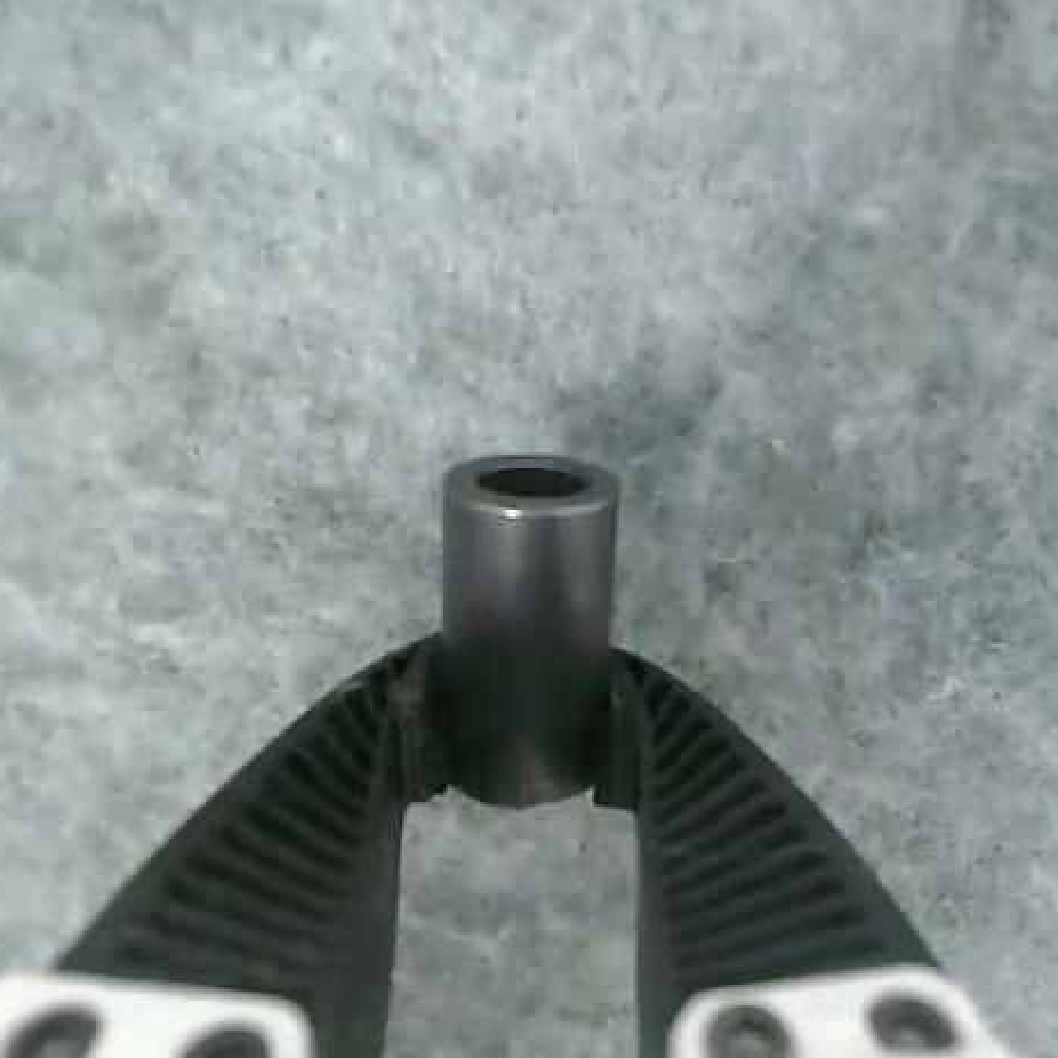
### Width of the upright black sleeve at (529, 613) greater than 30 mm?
Nope.

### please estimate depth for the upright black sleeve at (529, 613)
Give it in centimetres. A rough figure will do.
11 cm.

